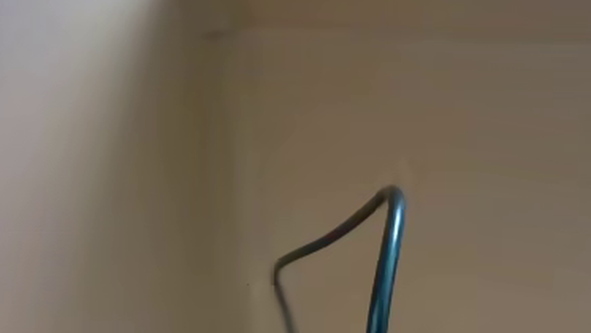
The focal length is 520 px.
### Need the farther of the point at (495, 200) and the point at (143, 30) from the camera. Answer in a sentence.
Between the point at (495, 200) and the point at (143, 30), the more distant from the lens is the point at (143, 30).

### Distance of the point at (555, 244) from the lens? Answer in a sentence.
The distance between the lens and the point at (555, 244) is 0.445 meters.

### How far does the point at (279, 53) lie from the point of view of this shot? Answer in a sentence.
The camera's distance to the point at (279, 53) comes out to 0.607 meters.

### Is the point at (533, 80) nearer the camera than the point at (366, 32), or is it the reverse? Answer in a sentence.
Checking the point at (533, 80) against the point at (366, 32), the one with less depth is the point at (533, 80).

